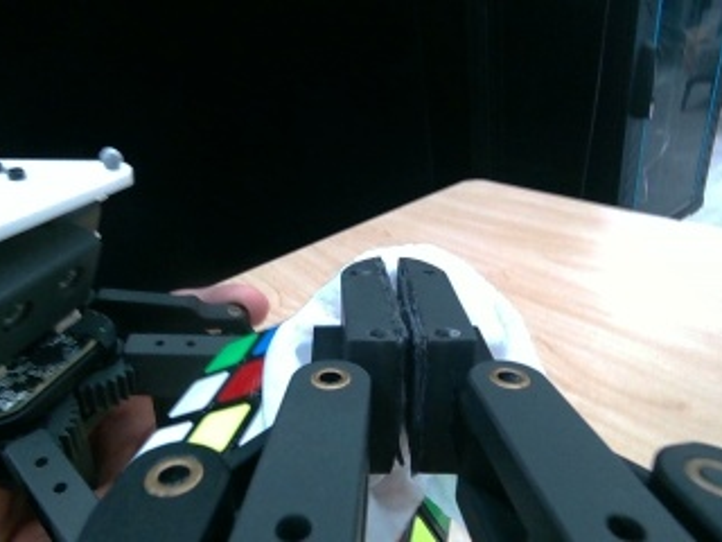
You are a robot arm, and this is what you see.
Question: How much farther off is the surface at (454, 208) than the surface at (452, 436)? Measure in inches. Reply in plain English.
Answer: Compared with the surface at (452, 436), the surface at (454, 208) is farther from the lens by 20.0 inches.

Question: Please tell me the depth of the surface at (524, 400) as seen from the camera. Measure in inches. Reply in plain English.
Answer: The camera sees the surface at (524, 400) at a depth of 2.5 inches.

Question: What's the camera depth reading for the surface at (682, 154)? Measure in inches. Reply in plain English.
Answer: From where the picture was taken, the surface at (682, 154) is about 63.3 inches away.

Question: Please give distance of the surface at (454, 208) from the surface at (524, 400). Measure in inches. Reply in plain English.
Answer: From the surface at (454, 208) to the surface at (524, 400) it is 21.0 inches.

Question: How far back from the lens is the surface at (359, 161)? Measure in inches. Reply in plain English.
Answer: Along the camera's viewing axis, the surface at (359, 161) is 50.6 inches out.

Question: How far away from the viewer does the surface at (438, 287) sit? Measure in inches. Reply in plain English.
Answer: The picture puts the surface at (438, 287) at a depth of 3.6 inches.

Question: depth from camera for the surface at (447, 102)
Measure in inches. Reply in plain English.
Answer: Seen from the camera, the surface at (447, 102) lies at a depth of 55.0 inches.

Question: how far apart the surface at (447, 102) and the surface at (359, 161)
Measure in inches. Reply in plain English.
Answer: Straight-line distance, the surface at (447, 102) to the surface at (359, 161): 13.1 inches.

